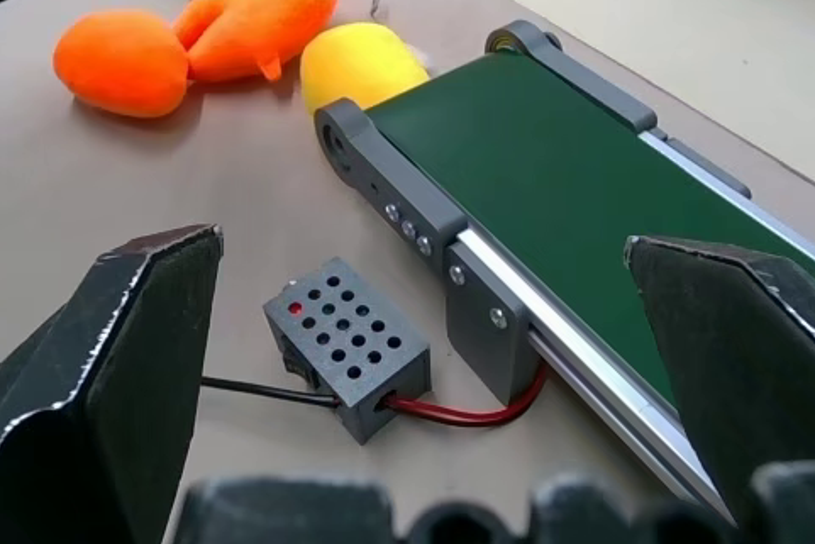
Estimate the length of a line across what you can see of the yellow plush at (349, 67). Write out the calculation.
Physical size: about 6.5 cm
Opposite edges: (300, 83), (412, 49)
Size in pixels = sqrt((412 - 300)^2 + (83 - 49)^2) = 117 px
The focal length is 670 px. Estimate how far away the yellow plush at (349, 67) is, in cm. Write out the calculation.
Distance from the camera = focal length * physical size / size in pixels = 670 * 6.5 / 117 = 37.2 cm
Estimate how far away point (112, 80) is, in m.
0.373
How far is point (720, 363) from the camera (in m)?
0.079
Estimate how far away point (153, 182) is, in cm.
36.2
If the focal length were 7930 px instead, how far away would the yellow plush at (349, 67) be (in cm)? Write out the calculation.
Distance from the camera = focal length * physical size / size in pixels = 7930 * 6.5 / 117 = 440.6 cm
